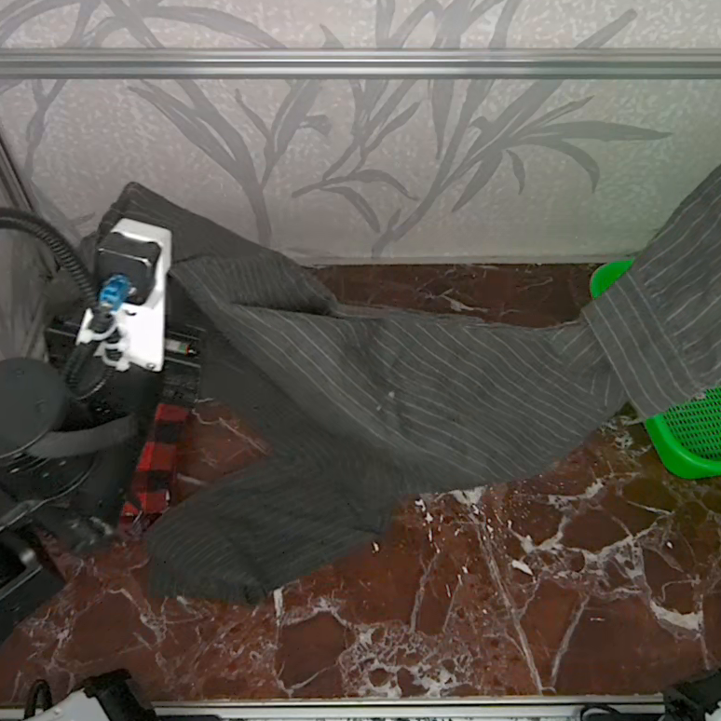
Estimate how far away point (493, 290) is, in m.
1.225
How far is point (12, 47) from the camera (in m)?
0.965
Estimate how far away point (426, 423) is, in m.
0.637
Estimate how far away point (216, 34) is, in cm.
96.3
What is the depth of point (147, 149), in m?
1.110
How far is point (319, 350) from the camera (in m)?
0.553
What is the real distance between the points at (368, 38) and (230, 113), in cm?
24.0
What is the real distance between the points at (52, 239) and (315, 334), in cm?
24.3
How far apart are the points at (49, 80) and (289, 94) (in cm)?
35.0
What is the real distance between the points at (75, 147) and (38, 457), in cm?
89.0
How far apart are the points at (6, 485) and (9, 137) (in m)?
0.894
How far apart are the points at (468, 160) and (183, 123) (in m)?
0.463
